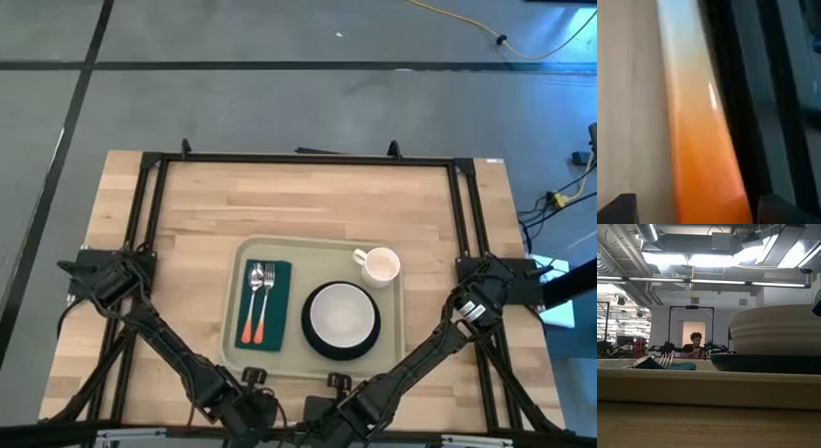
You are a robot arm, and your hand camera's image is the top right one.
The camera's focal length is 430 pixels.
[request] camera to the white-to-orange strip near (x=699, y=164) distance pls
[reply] 4.2in
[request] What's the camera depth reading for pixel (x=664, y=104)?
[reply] 4.6in
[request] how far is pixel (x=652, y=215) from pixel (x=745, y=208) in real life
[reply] 1.0in
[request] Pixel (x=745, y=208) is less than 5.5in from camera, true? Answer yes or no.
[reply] yes
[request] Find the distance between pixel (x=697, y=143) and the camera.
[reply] 4.2in
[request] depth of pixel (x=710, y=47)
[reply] 4.7in
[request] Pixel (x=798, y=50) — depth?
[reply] 4.6in
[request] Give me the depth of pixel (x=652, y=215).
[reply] 4.4in
